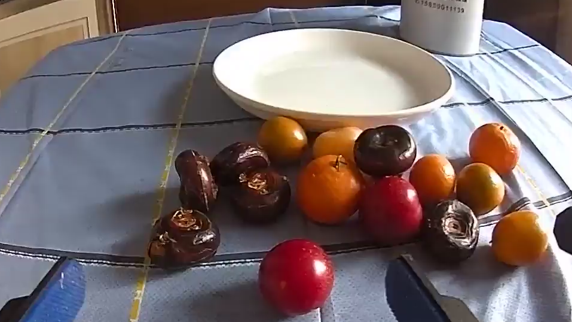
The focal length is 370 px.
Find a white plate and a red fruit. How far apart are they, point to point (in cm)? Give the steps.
White plate: pixel (327, 78), depth ~ 40.7 cm
Red fruit: pixel (297, 267), depth ~ 17.1 cm
Difference in the image plane ~ 16.3 cm
Depth difference = 40.7 - 17.1 = 23.6 cm
Total distance = sqrt(difference in the image plane**2 + depth difference**2) = sqrt(16.3**2 + 23.6**2) = 28.7 cm
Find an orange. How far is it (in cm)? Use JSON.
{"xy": [494, 143], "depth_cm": 23.7}
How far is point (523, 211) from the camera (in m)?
0.180
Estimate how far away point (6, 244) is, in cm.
23.9
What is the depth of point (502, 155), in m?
0.232
